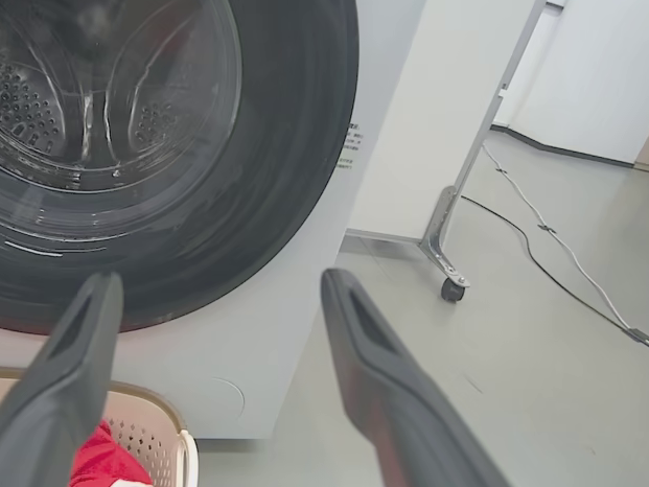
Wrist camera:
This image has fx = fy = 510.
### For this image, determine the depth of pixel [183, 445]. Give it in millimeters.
470 millimeters

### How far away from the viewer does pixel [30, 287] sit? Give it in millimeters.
425 millimeters

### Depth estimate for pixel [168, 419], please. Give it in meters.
0.492 meters

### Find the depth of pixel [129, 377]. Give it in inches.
20.4 inches

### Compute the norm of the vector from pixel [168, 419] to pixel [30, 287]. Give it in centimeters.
18.8 centimeters

